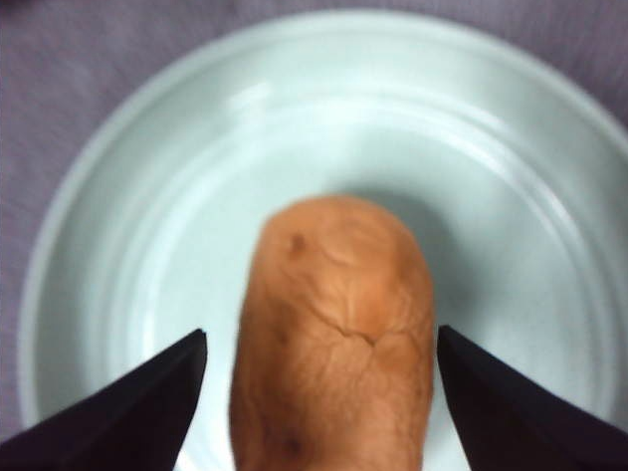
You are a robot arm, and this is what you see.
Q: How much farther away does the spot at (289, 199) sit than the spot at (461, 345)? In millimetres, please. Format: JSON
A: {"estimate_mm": 46}
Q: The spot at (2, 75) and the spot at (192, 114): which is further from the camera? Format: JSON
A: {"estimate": "spot at (2, 75)"}
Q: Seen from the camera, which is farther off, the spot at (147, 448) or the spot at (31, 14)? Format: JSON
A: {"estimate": "spot at (31, 14)"}
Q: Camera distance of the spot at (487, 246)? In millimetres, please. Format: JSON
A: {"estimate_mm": 139}
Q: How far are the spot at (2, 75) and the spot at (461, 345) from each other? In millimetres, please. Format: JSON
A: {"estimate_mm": 204}
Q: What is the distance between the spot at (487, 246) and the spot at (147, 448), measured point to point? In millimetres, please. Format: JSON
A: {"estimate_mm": 107}
